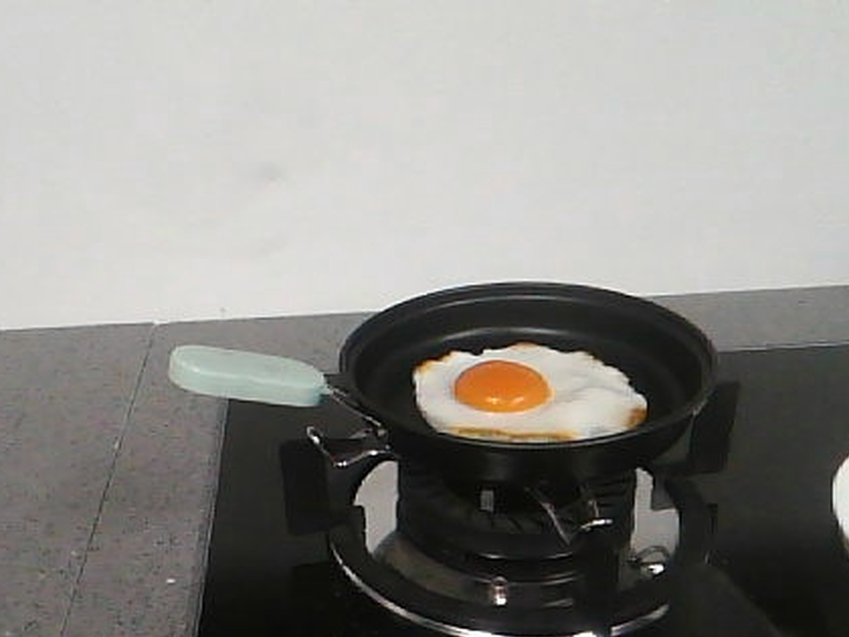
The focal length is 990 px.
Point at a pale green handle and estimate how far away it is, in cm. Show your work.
Location: (215, 373)
Edge pixels: (171, 365), (327, 387)
Apparent span = √((327 - 171)² + (387 - 365)²) = 158 px
Real span ≈ 6.4 cm
Depth = focal length · real span / apparent span = 990 · 6.4 / 158 = 40.1 cm
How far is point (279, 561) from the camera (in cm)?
47.0
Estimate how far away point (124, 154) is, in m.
0.651
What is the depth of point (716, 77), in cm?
64.0
